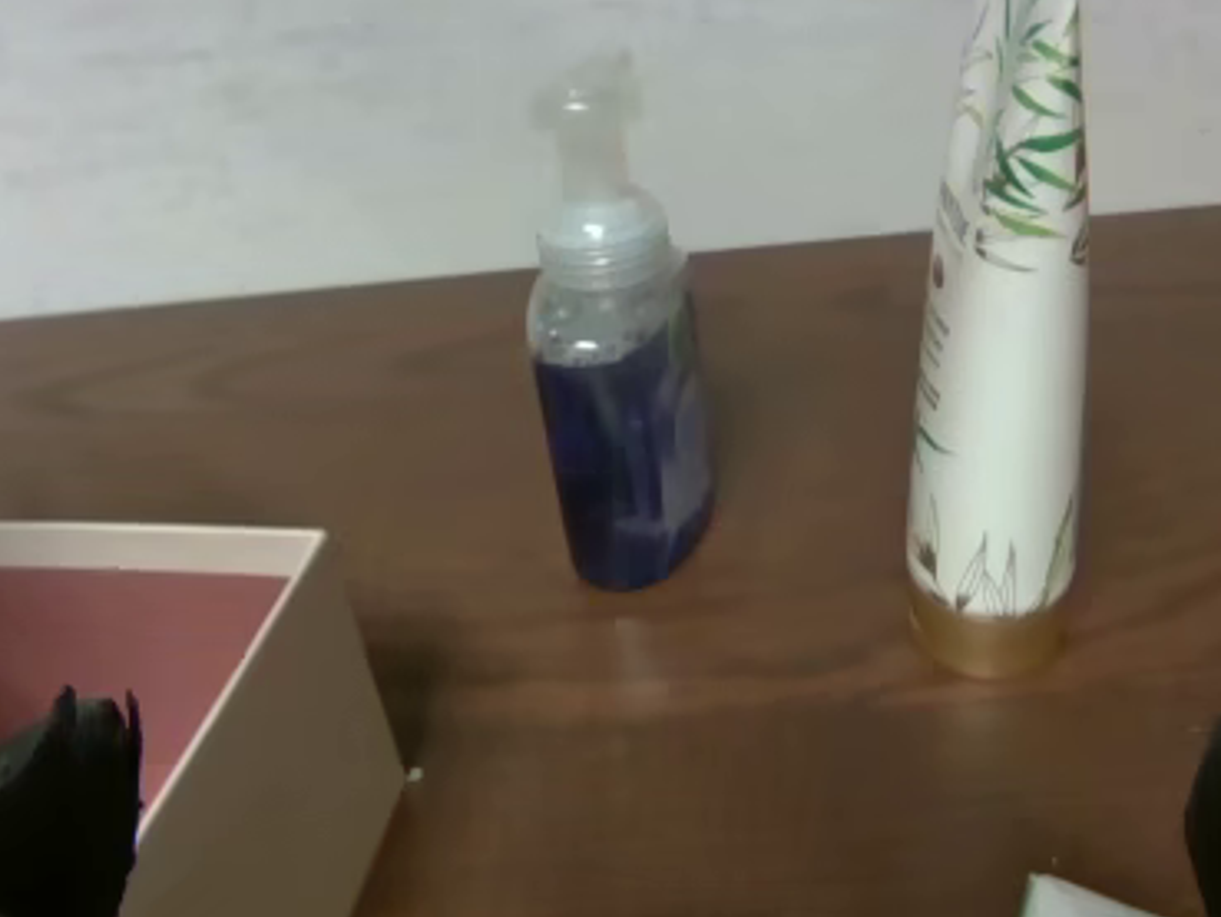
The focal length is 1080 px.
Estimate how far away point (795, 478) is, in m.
0.419
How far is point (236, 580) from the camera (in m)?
0.266
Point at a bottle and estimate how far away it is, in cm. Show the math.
Position in the image: (613, 329)
Endpoints: (531, 336), (688, 310)
Apparent size = sqrt((688 - 531)^2 + (336 - 310)^2) = 159 px
True size: about 5.1 cm
Distance from the camera = focal length * true size / apparent size = 1080 * 5.1 / 159 = 34.6 cm
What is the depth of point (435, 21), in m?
0.531
